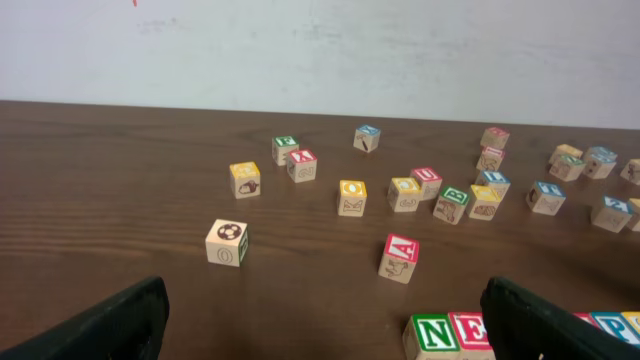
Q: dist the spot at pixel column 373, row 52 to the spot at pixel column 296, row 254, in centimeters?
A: 40.1 centimeters
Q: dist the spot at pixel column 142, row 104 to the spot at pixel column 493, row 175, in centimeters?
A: 57.6 centimeters
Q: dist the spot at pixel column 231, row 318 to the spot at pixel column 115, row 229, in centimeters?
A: 16.2 centimeters
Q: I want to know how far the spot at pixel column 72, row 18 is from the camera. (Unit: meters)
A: 0.488 meters
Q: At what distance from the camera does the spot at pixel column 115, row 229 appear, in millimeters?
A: 324 millimeters
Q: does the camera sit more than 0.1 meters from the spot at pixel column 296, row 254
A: Yes
